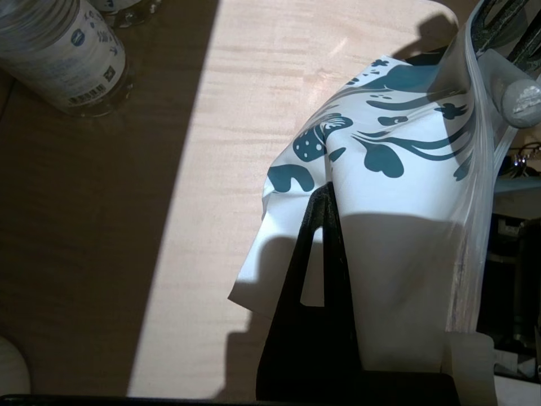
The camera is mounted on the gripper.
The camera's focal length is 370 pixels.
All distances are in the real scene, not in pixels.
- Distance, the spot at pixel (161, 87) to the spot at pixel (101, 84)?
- 4.7 centimeters
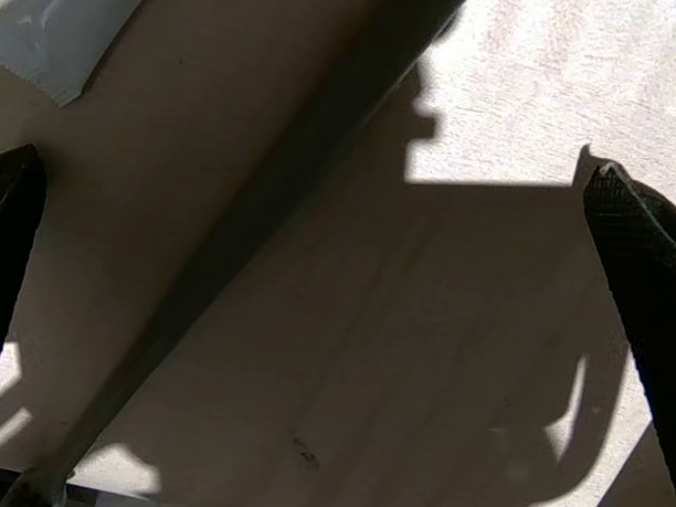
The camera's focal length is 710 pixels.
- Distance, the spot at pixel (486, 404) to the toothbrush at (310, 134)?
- 6.8 centimeters
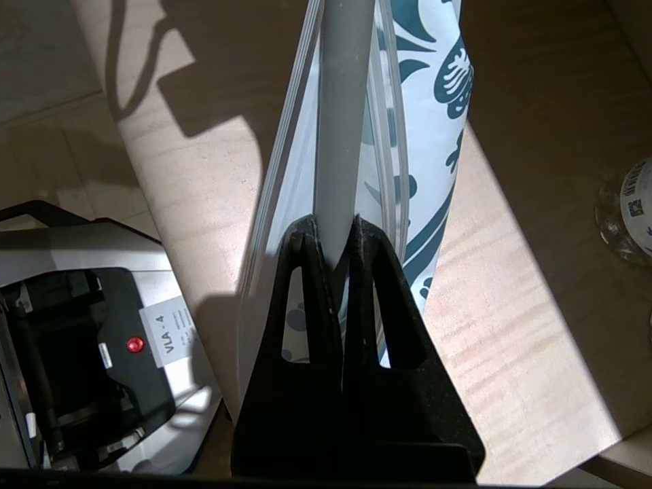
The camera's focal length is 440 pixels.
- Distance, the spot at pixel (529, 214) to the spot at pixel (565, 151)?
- 5.5 centimeters
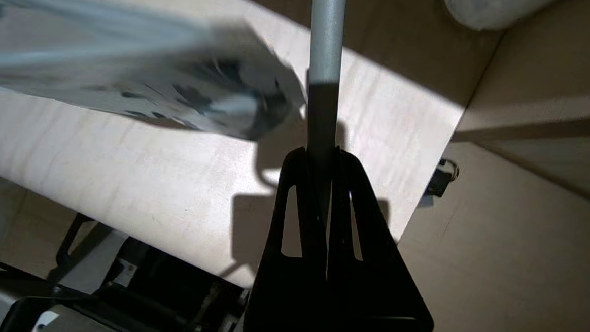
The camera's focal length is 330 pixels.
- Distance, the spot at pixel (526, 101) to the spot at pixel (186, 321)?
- 54.6 centimeters
